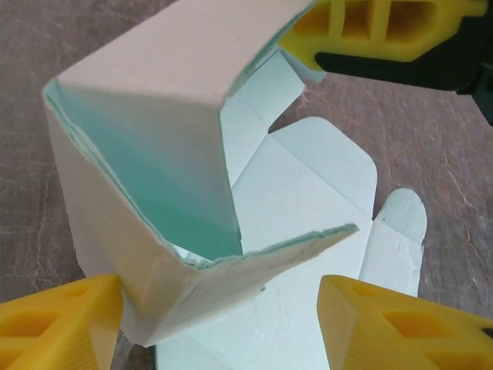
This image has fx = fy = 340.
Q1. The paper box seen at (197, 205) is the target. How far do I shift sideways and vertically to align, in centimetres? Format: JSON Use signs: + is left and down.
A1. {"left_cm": 0.4, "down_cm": -3.7}

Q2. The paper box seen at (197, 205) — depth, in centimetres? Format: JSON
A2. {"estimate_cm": 6.4}

